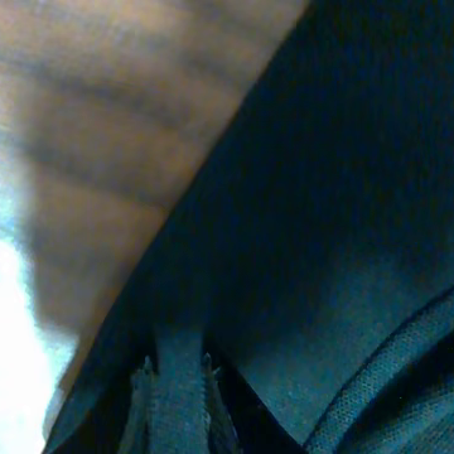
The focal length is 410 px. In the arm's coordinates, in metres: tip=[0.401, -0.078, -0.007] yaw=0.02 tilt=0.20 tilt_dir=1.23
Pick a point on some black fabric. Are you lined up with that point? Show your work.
Black fabric: at (378, 203)
Spot straight below the gripper: (172, 363)
Gap right in the picture ≈ 0.048 m
Gap up in the picture ≈ 0.039 m
Picture right, in the arm's axes = (cos(yaw), sin(yaw)) = (cos(0.02), sin(0.02)) = (1.000, 0.020)
Picture up, in the arm's axes = (-sin(yaw), cos(yaw)) = (-0.020, 1.000)
Move = gap right × picture right + gap up × picture up = 0.048 × (1.000, 0.020) + 0.039 × (-0.020, 1.000) = (0.047, 0.040) m
Goal = tip + move = (0.401, -0.078) + (0.047, 0.040) = (0.448, -0.038) m
Length of the move = √(0.047² + 0.040²) = 0.062 m
Lined up (within 0.02 m)? 0.062 ≥ 0.02, so no
